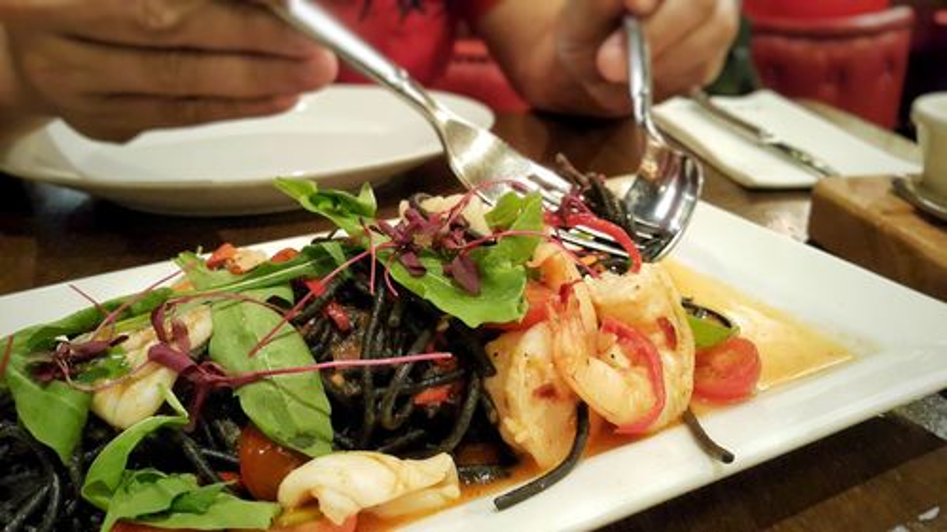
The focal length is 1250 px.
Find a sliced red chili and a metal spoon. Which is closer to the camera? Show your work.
Sliced red chili: pixel (608, 231), depth ≈ 56.0 cm
Metal spoon: pixel (658, 163), depth ≈ 67.9 cm
Depths: 56.0 < 67.9
Closer to the camera: sliced red chili
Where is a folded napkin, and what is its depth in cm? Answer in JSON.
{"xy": [785, 129], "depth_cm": 87.7}
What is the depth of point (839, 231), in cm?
67.6
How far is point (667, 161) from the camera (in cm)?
67.9
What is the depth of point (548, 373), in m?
0.491
